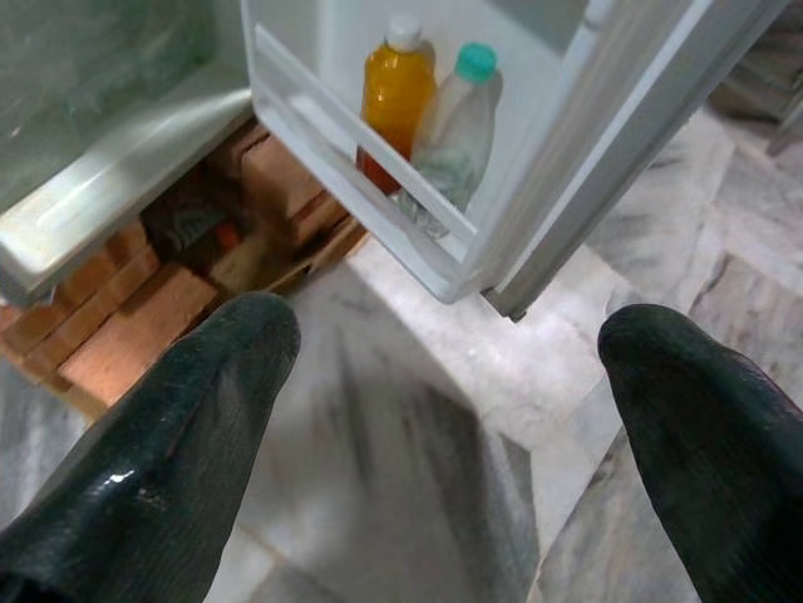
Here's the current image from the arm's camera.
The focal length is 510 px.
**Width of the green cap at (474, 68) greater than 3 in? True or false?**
false

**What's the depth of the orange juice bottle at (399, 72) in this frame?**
16.8 in

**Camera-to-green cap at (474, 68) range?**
14.7 in

